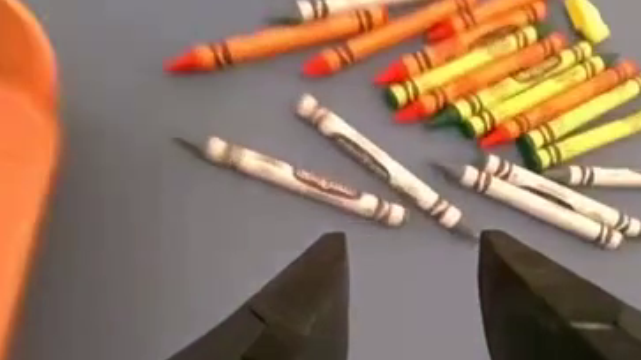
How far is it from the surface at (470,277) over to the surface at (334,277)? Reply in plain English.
Around 157 millimeters, point to point.
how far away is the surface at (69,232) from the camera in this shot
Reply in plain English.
The surface at (69,232) sits about 204 millimeters away.
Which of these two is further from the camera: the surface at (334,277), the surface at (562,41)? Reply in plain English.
The more distant is the surface at (562,41).
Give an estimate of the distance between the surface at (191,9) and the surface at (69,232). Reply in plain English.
That's roughly 95 millimeters.
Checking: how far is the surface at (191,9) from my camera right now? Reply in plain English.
The depth is 229 millimeters.
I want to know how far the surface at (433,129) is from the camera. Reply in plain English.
The depth is 239 millimeters.
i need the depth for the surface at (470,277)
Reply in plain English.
I'd say 230 millimeters.
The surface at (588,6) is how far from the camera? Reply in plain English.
It's 260 millimeters away.
